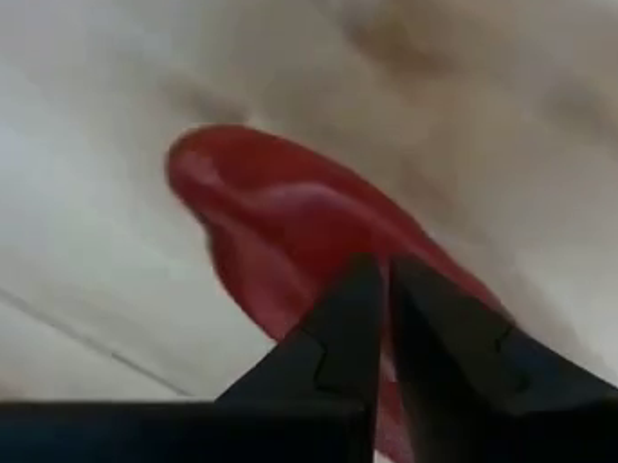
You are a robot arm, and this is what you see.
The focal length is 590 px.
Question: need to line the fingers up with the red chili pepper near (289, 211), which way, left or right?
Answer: Left.

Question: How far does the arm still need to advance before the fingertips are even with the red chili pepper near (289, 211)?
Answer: 0.025 meters.

